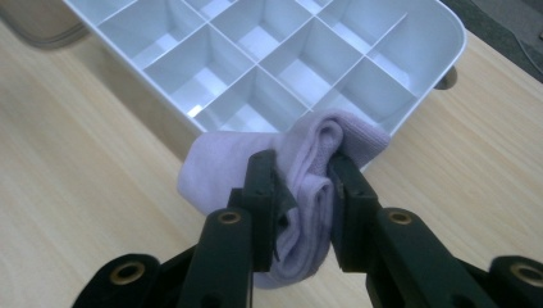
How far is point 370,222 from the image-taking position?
70 mm

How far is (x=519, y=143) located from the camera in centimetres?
30.7

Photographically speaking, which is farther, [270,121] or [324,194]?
[270,121]

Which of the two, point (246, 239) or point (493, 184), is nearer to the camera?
point (246, 239)

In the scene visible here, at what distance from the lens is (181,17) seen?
28.2 cm

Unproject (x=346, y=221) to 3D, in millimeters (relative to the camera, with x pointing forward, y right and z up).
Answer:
(72, 20, -18)

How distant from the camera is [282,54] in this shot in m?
0.275

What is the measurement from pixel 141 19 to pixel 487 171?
38.9 cm

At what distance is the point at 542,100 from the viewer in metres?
0.326

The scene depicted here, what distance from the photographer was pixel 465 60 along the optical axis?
334 millimetres

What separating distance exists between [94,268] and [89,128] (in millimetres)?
130

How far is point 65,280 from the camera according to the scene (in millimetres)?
232

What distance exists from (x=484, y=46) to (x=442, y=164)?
175mm

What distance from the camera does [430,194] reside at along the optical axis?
281 millimetres

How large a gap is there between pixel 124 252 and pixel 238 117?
16.1 centimetres

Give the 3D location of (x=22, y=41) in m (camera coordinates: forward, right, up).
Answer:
(0.291, -0.261, 0.118)

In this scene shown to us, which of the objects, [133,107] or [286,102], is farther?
[133,107]
